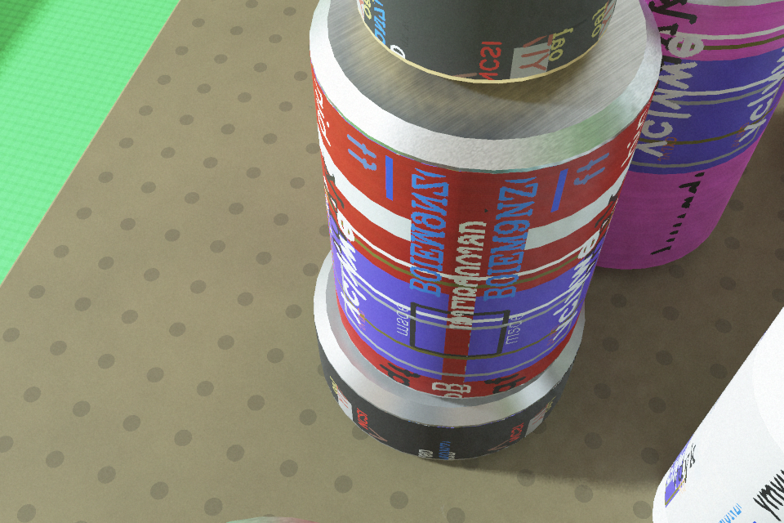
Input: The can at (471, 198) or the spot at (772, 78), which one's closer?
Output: The can at (471, 198)
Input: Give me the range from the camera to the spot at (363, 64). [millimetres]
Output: Roughly 179 mm
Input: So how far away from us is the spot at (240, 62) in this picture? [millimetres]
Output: Roughly 384 mm
